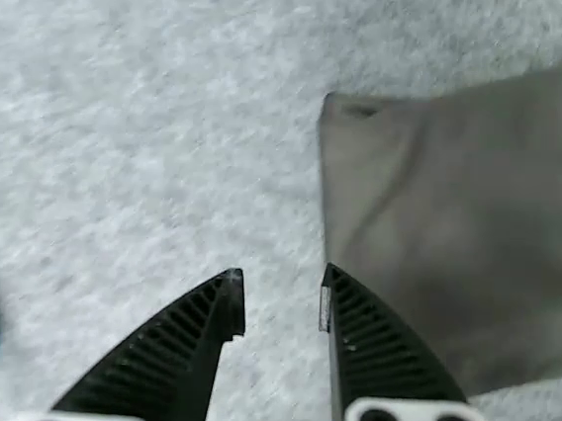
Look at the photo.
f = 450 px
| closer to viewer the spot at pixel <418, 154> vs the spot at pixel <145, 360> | spot at pixel <145, 360> |
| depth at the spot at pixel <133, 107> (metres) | 0.206 |
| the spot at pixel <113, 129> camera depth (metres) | 0.208 |
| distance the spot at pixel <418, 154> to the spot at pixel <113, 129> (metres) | 0.143 |
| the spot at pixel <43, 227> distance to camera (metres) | 0.220 |
